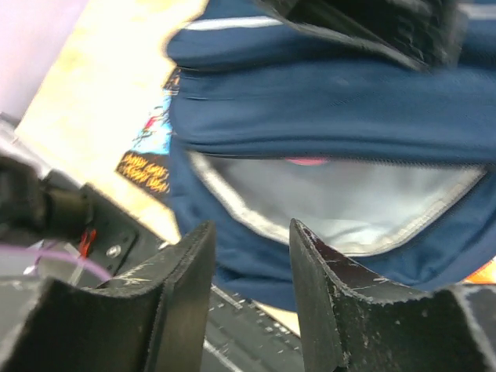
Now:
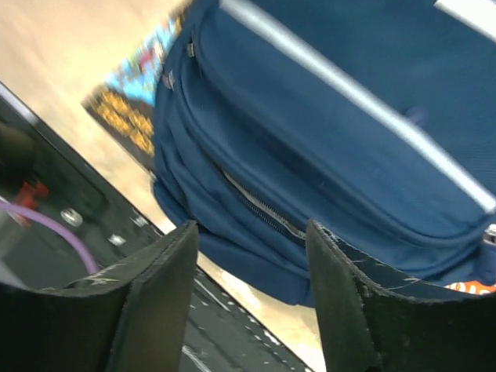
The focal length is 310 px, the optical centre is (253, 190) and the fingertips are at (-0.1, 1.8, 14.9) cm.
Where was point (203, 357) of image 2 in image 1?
[225, 353]
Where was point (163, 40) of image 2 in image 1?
[161, 107]
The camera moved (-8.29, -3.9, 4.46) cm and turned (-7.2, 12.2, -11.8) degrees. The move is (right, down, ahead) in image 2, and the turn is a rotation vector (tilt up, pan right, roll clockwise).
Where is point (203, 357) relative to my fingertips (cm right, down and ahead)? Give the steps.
Same point in image 1: (225, 353)
Lens distortion: small
Without the rotation = (225, 353) rotated by (7.2, -12.2, 11.8) degrees = (131, 298)
Disparity in x = 131 - 203 = -72 px
Pixels from centre = 131 - 253 = -122 px
Depth = (focal length * move right - pixels from centre * move ahead) / disparity = (310 * (-8.29) - (-122) * 4.46) / (-72) = (-2569.9 - (-544.12)) / (-72) = -2025.78 / (-72) = 28.1 cm
Right of the camera ~ -4.7 cm
Down from the camera ~ 15.3 cm
Offset = (right, down, depth) - fingertips = (-4.7, 15.3, 28.1) - (-0.1, 1.8, 14.9) = (-4.6, 13.5, 13.2) cm
Would closing now pinch that exact spot? no
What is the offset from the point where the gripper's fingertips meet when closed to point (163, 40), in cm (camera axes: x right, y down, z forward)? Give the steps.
Same point in image 1: (161, 107)
Lens distortion: small
Without the rotation = (161, 107) rotated by (7.2, -12.2, 11.8) degrees = (104, 27)
Disparity in x = 104 - 163 = -59 px
Pixels from centre = 104 - 253 = -149 px
Depth = (focal length * move right - pixels from centre * move ahead) / disparity = (310 * (-8.29) - (-149) * 4.46) / (-59) = (-2569.9 - (-664.54)) / (-59) = -1905.36 / (-59) = 32.3 cm
Right of the camera ~ -9.5 cm
Down from the camera ~ -15.7 cm
Offset = (right, down, depth) - fingertips = (-9.5, -15.7, 32.3) - (-0.1, 1.8, 14.9) = (-9.4, -17.5, 17.4) cm
Would closing now pinch that exact spot? no
